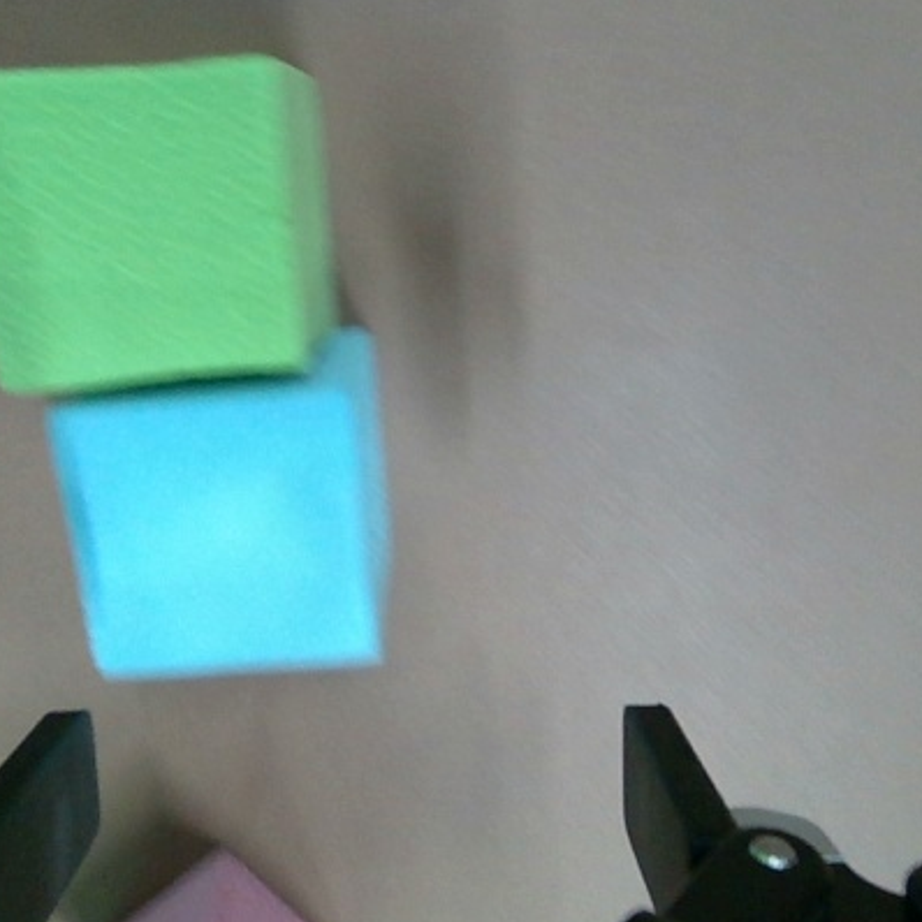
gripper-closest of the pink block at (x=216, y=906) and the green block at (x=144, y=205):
The green block
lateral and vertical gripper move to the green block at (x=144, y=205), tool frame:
Left: 3.9 centimeters, then up: 9.4 centimeters
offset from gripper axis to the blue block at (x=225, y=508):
Left: 2.7 centimeters, then up: 3.6 centimeters
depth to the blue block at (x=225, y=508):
17.7 centimeters
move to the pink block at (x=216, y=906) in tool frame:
Left: 4.7 centimeters, then down: 9.8 centimeters, then forward: 8.2 centimeters
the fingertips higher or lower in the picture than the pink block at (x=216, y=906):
Higher
